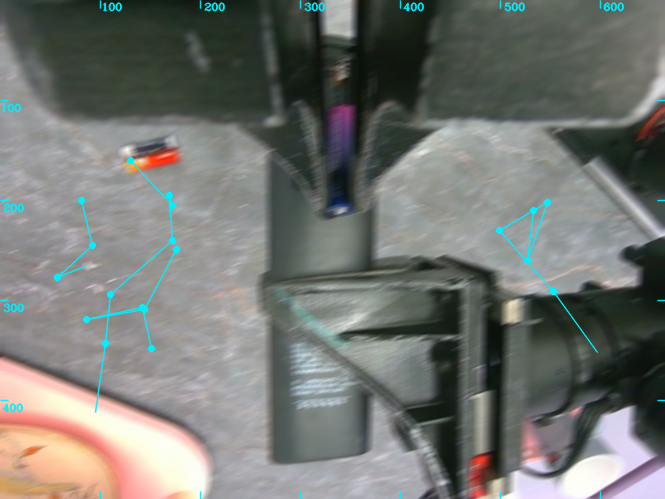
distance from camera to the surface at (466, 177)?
37.3 centimeters.
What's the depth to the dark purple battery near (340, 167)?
That's 14.3 centimeters.
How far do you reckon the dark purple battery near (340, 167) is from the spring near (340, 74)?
4.1 centimeters or so.
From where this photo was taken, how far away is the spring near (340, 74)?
It's 15.6 centimeters away.
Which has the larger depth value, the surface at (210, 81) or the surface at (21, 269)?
the surface at (21, 269)
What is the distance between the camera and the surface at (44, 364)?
Somewhere near 41.5 centimeters.
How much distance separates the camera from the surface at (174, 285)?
Roughly 39.1 centimeters.
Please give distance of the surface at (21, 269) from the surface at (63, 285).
About 3.7 centimeters apart.
